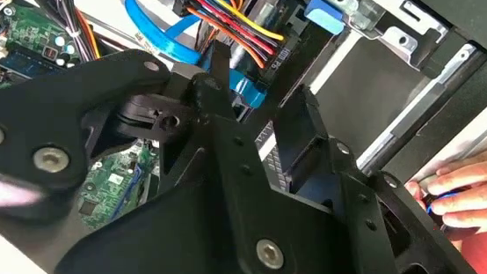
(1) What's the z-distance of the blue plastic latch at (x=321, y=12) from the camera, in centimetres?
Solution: 14.0 cm
